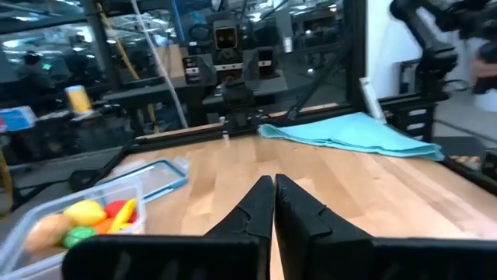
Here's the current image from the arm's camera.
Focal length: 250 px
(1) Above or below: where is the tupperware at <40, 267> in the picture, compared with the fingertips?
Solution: below
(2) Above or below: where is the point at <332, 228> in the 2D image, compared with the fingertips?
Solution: below
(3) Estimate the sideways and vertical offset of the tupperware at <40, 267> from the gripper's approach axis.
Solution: 23.8 centimetres left and 16.4 centimetres down
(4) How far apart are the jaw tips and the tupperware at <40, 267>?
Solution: 31.0 centimetres
